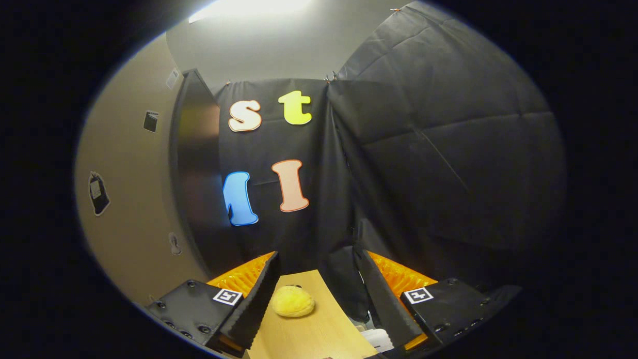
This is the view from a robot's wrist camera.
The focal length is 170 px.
what depth is the point at (377, 71) at
Use a full sentence.
In camera coordinates, the point at (377, 71) has a depth of 47.9 centimeters.

how far away is the fuzzy yellow ball at (292, 300) from the camera in this shot
Use a full sentence.
The distance between the lens and the fuzzy yellow ball at (292, 300) is 42.5 centimeters.

Depth of the point at (355, 242) from the viewer? Use a full sentence.
The point at (355, 242) is at a depth of 86.8 centimeters.

What's the spatial distance between the fuzzy yellow ball at (292, 300) and the point at (268, 213)? Use a full sentence.
Measured point to point, the fuzzy yellow ball at (292, 300) and the point at (268, 213) are 51.9 centimeters apart.

how much further back is the point at (270, 143) compared to the point at (217, 134)
Use a full sentence.
Compared with the point at (217, 134), the point at (270, 143) is farther from the lens by 34.8 centimeters.

Please tell me whether the point at (216, 204) or the point at (268, 213) is farther from the camera. Use a full sentence.
Given the point at (216, 204) and the point at (268, 213), the farther one from the lens is the point at (268, 213).

